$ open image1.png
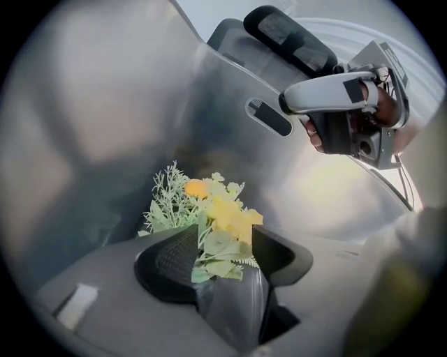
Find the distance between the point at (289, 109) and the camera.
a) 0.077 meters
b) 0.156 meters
a
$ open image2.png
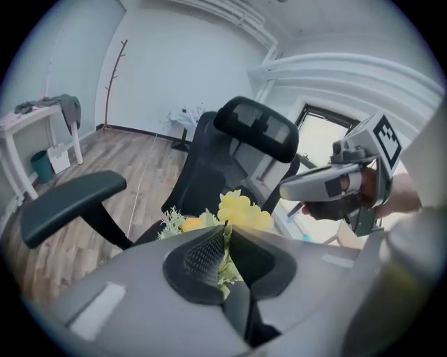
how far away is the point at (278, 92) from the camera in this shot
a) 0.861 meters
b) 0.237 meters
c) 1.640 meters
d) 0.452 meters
c
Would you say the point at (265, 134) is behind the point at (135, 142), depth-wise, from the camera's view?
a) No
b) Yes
a
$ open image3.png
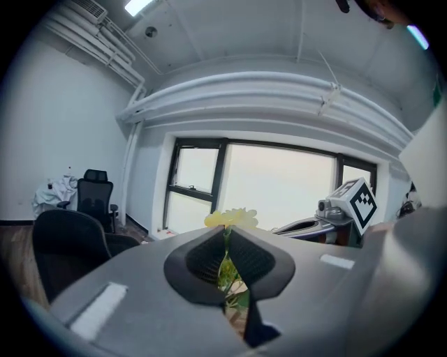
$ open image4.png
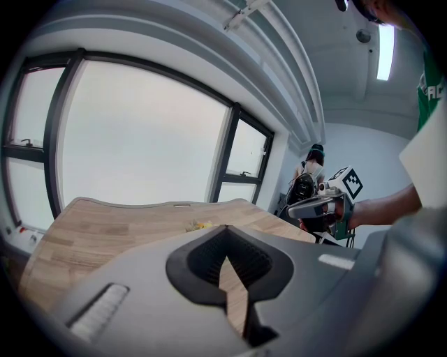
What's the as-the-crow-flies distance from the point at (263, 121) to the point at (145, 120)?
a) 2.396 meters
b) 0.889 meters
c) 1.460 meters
c
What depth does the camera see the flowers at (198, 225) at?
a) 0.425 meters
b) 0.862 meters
a
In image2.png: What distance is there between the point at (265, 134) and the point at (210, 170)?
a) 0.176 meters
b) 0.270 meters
b
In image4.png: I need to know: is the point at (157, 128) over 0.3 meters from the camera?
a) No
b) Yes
b
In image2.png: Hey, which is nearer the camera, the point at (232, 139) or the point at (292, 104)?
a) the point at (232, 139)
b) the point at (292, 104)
a
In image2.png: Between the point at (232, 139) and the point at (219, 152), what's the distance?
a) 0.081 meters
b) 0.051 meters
a
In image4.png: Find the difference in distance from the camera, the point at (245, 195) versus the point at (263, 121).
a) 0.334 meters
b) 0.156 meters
a
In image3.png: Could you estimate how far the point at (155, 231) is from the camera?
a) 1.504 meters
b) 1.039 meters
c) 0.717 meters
a
